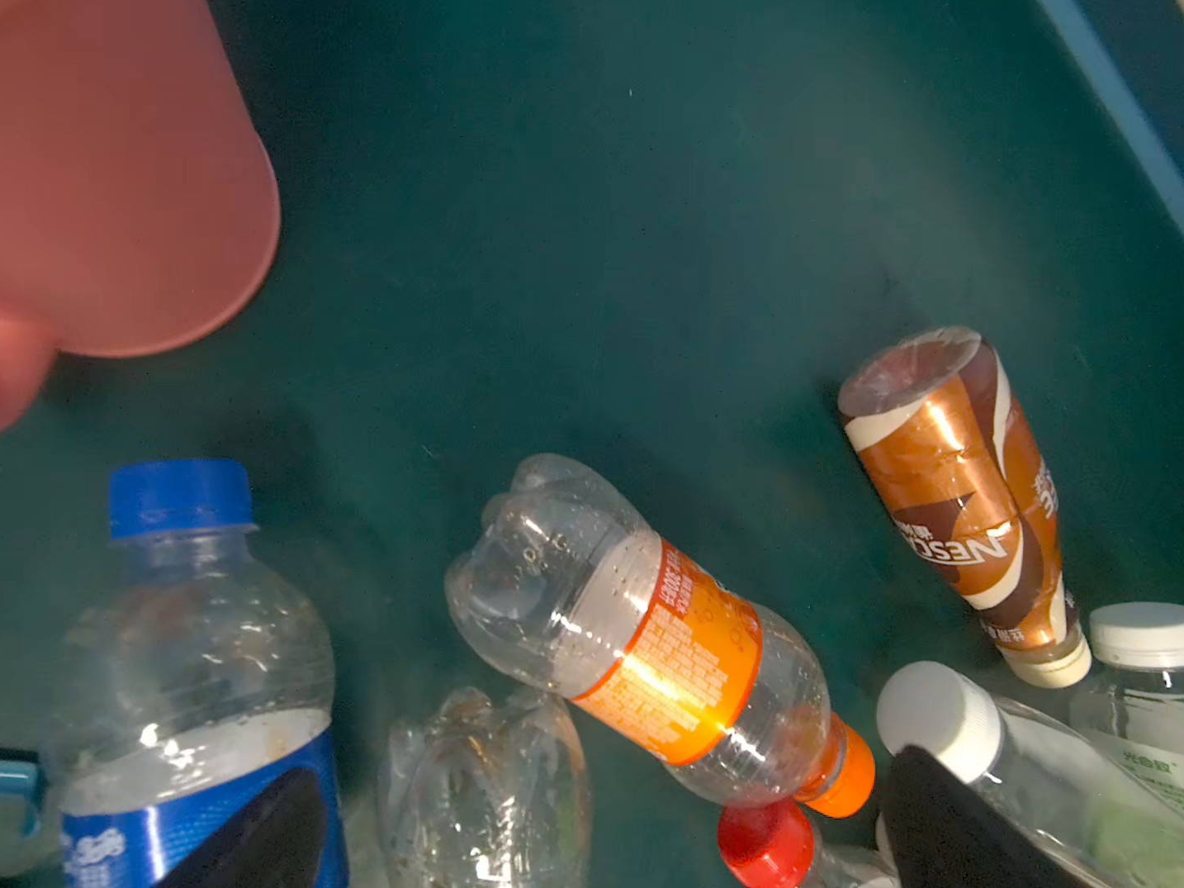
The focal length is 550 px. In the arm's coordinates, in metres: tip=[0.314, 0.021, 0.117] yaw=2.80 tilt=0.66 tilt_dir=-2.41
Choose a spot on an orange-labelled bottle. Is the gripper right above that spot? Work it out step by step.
Orange-labelled bottle: at (636, 649)
Going straight down, the gripper lands at: (499, 675)
Offset right in the image ~ 0.036 m
Offset up in the image ~ 0.007 m
Image right, in the arm's axes = (cos(yaw), sin(yaw)) = (cos(2.80), sin(2.80)) = (-0.942, 0.335)
Image up, in the arm's axes = (-sin(yaw), cos(yaw)) = (-0.335, -0.942)
Move = offset right * image right + offset up * image up = 0.036 * (-0.942, 0.335) + 0.007 * (-0.335, -0.942) = (-0.036, 0.005) m
Target = tip + move = (0.314, 0.021) + (-0.036, 0.005) = (0.278, 0.026) m
Distance to move = sqrt((-0.036)**2 + 0.005**2) = 0.036 m
Lined up (within 0.02 m)? 0.036 >= 0.02, so no
